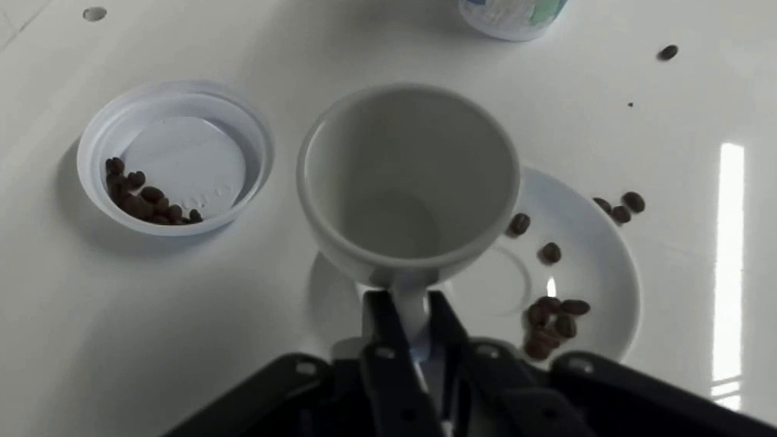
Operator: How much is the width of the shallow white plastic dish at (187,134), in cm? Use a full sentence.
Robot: For the shallow white plastic dish at (187,134), the width is 9.2 centimeters.
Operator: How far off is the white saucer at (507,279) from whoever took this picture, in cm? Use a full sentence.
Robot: The distance between the lens and the white saucer at (507,279) is 25.0 centimeters.
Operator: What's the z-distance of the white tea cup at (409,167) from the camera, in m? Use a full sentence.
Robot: The range from the camera to the white tea cup at (409,167) is 0.191 meters.
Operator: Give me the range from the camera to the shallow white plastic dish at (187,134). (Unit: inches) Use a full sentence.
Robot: The z-distance from the camera to the shallow white plastic dish at (187,134) is 11.6 inches.
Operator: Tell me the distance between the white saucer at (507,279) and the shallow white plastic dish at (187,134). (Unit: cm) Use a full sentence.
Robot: Between the white saucer at (507,279) and the shallow white plastic dish at (187,134), the distance is 17.4 centimeters.
